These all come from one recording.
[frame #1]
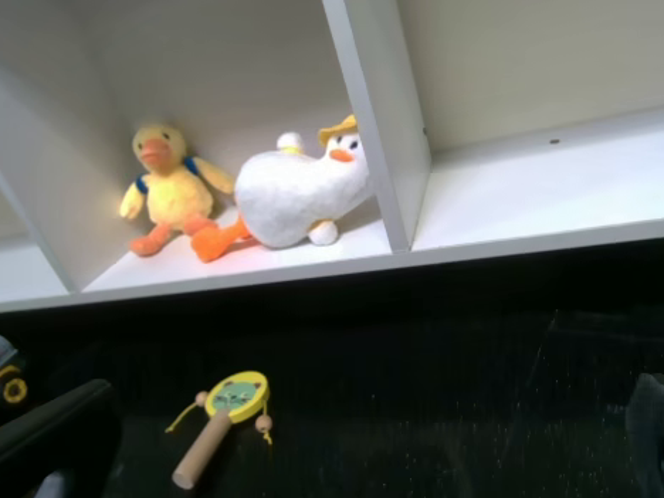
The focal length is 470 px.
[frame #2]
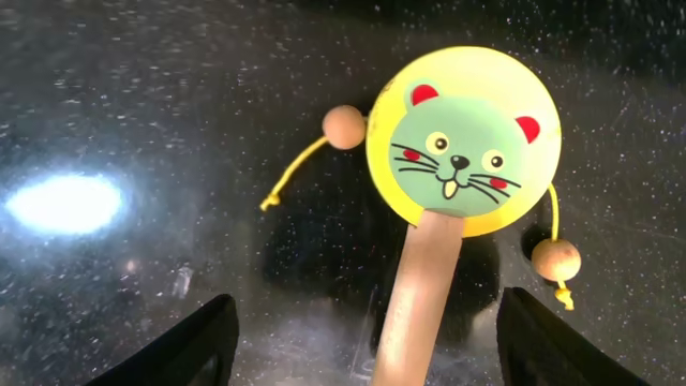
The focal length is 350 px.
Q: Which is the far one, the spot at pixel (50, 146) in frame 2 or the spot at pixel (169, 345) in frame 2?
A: the spot at pixel (50, 146) in frame 2
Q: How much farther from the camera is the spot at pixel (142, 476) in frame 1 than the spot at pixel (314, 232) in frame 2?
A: 224 mm
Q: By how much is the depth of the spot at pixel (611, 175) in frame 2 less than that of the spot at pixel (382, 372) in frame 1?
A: 248 mm
